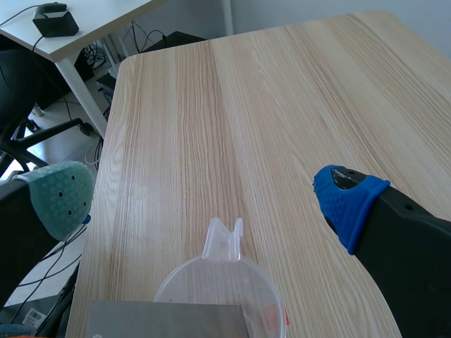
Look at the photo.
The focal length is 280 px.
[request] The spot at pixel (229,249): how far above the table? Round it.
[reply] around 8 centimetres
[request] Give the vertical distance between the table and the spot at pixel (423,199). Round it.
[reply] around 0 centimetres
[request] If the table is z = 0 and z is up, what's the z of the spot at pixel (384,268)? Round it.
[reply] around 20 centimetres
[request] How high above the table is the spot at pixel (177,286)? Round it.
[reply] around 8 centimetres
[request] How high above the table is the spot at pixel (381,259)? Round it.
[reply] around 20 centimetres
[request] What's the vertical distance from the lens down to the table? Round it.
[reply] around 29 centimetres
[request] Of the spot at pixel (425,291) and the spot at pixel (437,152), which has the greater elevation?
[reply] the spot at pixel (425,291)
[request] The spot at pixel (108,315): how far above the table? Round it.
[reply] around 12 centimetres
